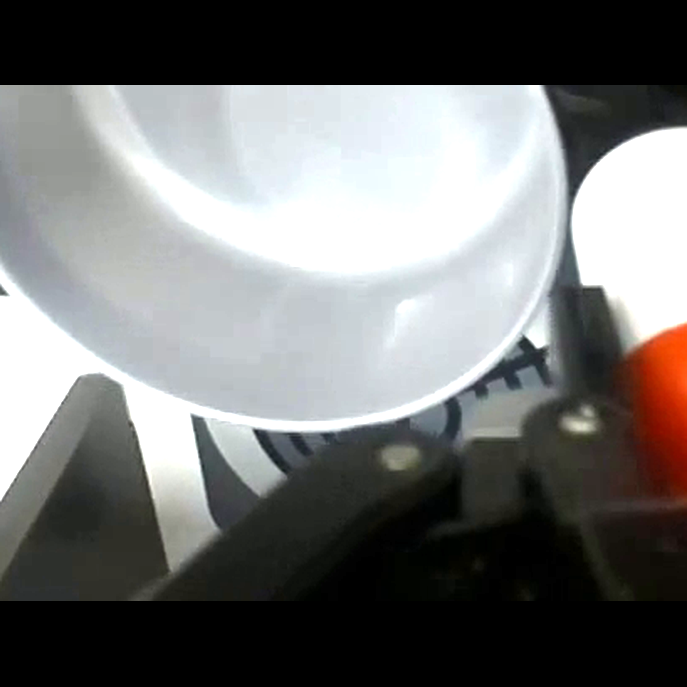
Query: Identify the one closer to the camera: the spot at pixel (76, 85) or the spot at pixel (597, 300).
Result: Going with the spot at pixel (597, 300).
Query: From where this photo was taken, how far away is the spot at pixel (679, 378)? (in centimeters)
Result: Approximately 15.2 centimetres.
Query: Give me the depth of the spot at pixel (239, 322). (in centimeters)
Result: Depth: 30.1 centimetres.
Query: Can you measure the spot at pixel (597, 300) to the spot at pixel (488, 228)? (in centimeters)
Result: My estimate is 14.1 centimetres.
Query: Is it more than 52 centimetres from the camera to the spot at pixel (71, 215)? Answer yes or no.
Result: no
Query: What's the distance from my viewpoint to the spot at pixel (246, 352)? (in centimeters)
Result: Depth: 29.5 centimetres.
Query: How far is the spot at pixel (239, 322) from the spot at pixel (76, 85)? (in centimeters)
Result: Around 6.8 centimetres, point to point.
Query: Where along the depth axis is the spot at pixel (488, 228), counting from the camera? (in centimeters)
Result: Maybe 29.7 centimetres.
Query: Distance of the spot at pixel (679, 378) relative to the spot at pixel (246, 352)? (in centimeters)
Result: About 15.7 centimetres apart.
